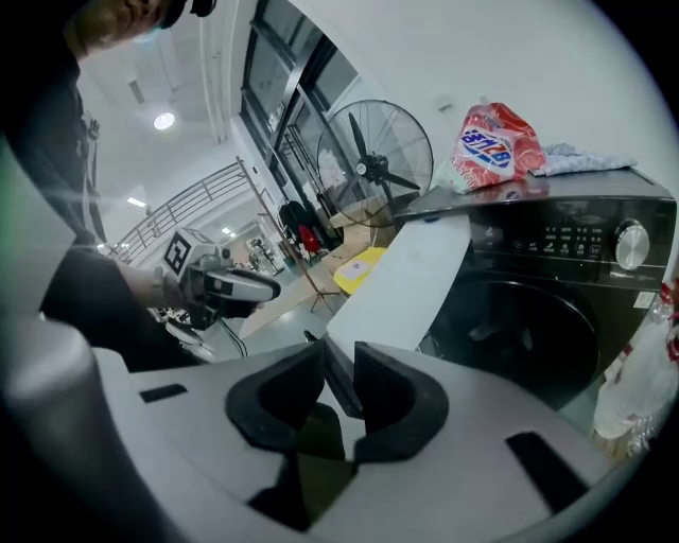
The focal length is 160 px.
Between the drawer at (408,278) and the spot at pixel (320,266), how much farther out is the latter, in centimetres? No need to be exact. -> 271
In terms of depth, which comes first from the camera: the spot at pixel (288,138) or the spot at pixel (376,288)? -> spot at pixel (376,288)
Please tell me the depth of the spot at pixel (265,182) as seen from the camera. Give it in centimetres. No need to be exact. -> 349
